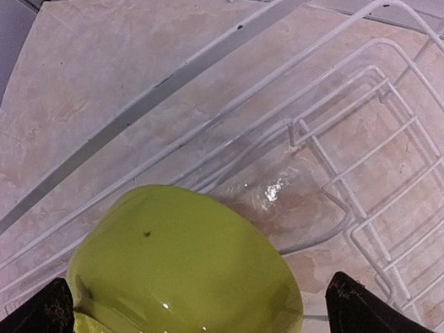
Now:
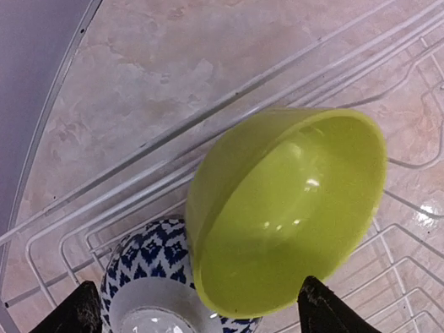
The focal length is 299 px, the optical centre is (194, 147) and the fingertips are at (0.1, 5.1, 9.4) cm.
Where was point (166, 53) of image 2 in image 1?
[27, 171]
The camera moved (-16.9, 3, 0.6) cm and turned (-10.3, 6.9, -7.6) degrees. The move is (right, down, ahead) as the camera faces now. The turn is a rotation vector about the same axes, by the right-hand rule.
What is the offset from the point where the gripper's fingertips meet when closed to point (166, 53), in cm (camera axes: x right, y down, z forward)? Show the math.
In image 1: (27, 171)
Lens distortion: too large to triangulate
Depth: about 22.9 cm
Right of the camera: about -2.2 cm
Down from the camera: about -7.5 cm
Offset = (right, down, depth) - fingertips = (-2.2, -7.5, 22.9) - (0.1, 5.1, 9.4) = (-2.3, -12.6, 13.5) cm
Between the fingers? no
